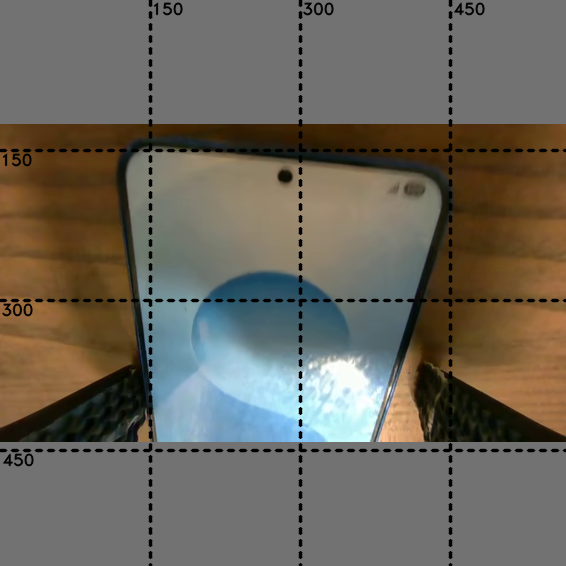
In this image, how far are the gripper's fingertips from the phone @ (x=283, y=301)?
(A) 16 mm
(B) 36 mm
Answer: (B) 36 mm
